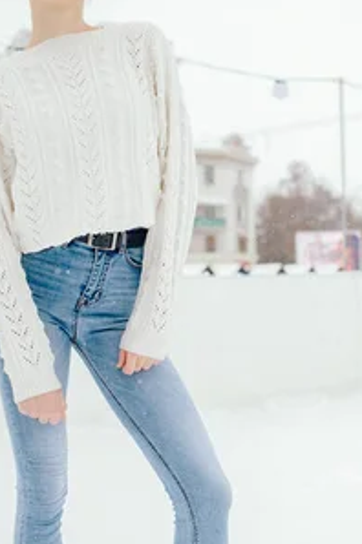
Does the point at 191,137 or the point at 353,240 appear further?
the point at 353,240

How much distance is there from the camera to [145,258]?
124 cm

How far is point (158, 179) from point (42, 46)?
0.87 feet

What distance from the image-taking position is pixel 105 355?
4.03 feet

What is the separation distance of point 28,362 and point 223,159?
494cm

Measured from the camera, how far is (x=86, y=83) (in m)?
1.23

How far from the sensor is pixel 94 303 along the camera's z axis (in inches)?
48.3

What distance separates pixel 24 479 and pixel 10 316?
26 centimetres

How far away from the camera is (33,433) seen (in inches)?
49.3

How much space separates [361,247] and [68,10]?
4.84 meters

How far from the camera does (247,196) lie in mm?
5791

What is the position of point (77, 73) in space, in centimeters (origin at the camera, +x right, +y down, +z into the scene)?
(-15, -28, 124)

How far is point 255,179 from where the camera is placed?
6.05 meters

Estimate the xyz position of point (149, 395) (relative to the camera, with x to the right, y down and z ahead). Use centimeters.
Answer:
(-4, 17, 121)

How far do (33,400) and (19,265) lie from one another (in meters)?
0.19

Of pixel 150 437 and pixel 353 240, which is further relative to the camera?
pixel 353 240

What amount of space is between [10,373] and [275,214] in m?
4.71

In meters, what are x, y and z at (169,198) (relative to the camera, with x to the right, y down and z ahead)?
(-0.02, -0.10, 1.24)

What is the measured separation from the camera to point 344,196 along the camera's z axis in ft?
18.5

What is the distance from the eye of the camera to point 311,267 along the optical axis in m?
5.36
